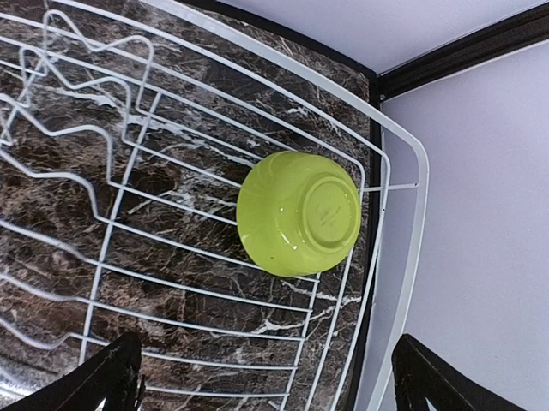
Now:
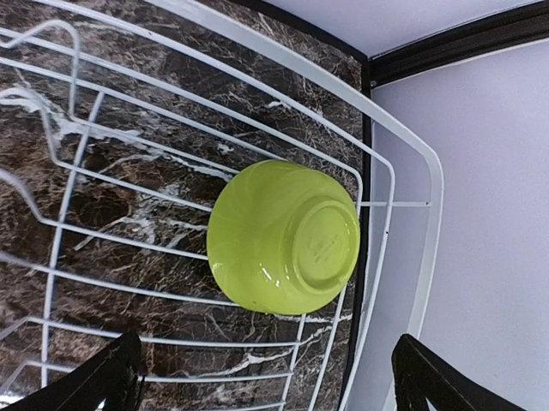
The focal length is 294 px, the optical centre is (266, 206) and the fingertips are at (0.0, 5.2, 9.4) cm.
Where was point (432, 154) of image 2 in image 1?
[418, 144]
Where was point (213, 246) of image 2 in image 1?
[241, 216]
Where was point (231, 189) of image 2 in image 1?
[256, 170]
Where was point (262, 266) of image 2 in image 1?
[280, 231]
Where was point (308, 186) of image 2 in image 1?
[315, 166]
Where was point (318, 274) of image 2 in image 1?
[326, 236]
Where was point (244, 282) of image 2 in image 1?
[265, 239]
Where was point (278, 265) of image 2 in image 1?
[292, 229]
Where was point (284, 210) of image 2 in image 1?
[296, 184]
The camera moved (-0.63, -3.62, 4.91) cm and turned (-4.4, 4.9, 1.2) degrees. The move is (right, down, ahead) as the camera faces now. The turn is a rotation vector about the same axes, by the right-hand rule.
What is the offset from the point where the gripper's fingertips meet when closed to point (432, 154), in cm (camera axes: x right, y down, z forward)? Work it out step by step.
Same point in image 1: (418, 144)
Lens distortion: large, but it mostly cancels out here
With the camera's turn undone = (418, 144) rotated by (4.4, -4.9, -1.2) degrees = (388, 120)
Parallax in x = 388 − 432 = -44 px
Pixels from centre = 388 − 266 = 122 px
Depth = (focal length × move right − pixels from centre × move ahead) ÷ parallax = (294 × (-0.63) − 122 × 4.91) ÷ (-44) = (-185.22 − 599.02) ÷ (-44) = -784.24 ÷ (-44) = 17.8 cm
Right of the camera ≈ 11.4 cm
Down from the camera ≈ -3.6 cm
From the fingertips = (right, down, depth) − fingertips = (11.4, -3.6, 17.8) − (0.0, 5.2, 9.4) = (11.4, -8.8, 8.4) cm
Would closing now pinch that exact spot? no
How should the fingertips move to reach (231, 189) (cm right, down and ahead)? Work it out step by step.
Same point in image 1: (256, 170)
Lens distortion: small
With the camera's turn undone = (256, 170) rotated by (4.4, -4.9, -1.2) degrees = (229, 147)
Parallax in y = 147 − 189 = -42 px
Pixels from centre = 147 − 206 = -59 px
Depth = (focal length × move down − pixels from centre × move ahead) ÷ parallax = (294 × (-3.62) − (-59) × 4.91) ÷ (-42) = (-1064.28 − (-289.69)) ÷ (-42) = -774.59 ÷ (-42) = 18.4 cm
Right of the camera = (x − centre x) × depth ÷ focal length = (231 − 266) × 18.4 ÷ 294 = -2.2 cm
Down from the camera = (y − centre y) × depth ÷ focal length = (189 − 206) × 18.4 ÷ 294 = -1.1 cm
From the fingertips = (right, down, depth) − fingertips = (-2.2, -1.1, 18.4) − (0.0, 5.2, 9.4) = (-2.2, -6.3, 9.0) cm
Would closing now pinch that exact spot? no
